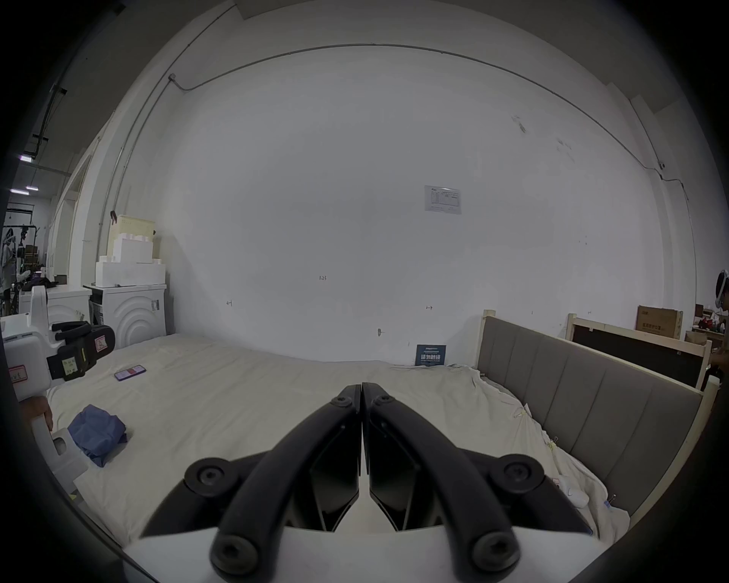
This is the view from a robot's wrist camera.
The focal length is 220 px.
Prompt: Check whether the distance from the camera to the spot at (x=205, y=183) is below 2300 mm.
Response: yes

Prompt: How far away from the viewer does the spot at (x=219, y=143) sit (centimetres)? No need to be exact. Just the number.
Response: 119

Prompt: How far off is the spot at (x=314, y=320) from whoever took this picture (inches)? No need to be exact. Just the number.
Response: 48

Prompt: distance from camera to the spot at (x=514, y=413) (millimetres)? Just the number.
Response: 563

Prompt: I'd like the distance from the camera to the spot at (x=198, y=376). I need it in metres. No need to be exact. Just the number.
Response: 0.71

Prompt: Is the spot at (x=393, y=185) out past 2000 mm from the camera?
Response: no

